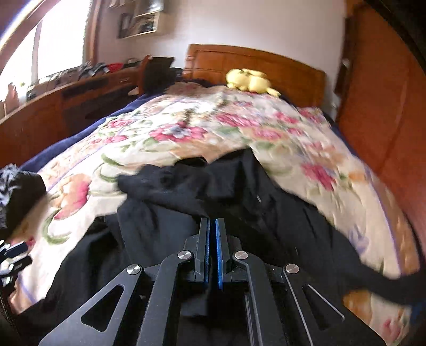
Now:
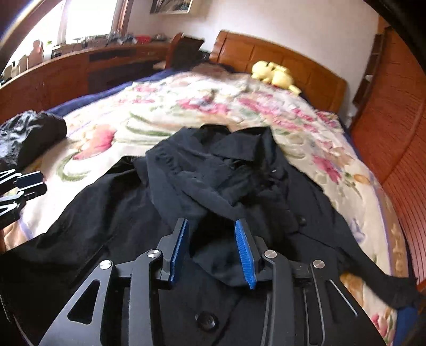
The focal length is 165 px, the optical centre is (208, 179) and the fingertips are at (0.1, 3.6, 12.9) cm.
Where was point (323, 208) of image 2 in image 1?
[318, 231]
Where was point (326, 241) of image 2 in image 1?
[324, 270]
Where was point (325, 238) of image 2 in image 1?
[323, 267]
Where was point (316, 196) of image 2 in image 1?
[309, 218]
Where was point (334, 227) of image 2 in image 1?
[332, 249]
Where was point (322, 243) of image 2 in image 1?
[320, 273]
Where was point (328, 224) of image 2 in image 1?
[325, 248]
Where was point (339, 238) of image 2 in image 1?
[338, 261]
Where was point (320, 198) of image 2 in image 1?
[314, 220]
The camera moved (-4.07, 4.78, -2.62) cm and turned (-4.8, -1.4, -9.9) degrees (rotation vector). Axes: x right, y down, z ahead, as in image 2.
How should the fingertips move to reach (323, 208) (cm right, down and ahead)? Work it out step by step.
Same point in image 1: (318, 231)
Lens distortion: too large to triangulate
Estimated depth ≈ 25.5 cm
Right of the camera ≈ 21.9 cm
Down from the camera ≈ 5.5 cm
Offset = (right, down, depth) − fingertips = (21.9, 5.5, 25.5) − (0.1, 3.6, 12.9) = (21.8, 1.9, 12.6) cm
Between the fingers? no
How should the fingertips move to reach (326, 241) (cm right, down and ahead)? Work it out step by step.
Same point in image 1: (324, 270)
Lens distortion: too large to triangulate
Estimated depth ≈ 20.6 cm
Right of the camera ≈ 19.4 cm
Down from the camera ≈ 10.2 cm
Offset = (right, down, depth) − fingertips = (19.4, 10.2, 20.6) − (0.1, 3.6, 12.9) = (19.3, 6.6, 7.7) cm
Between the fingers? no
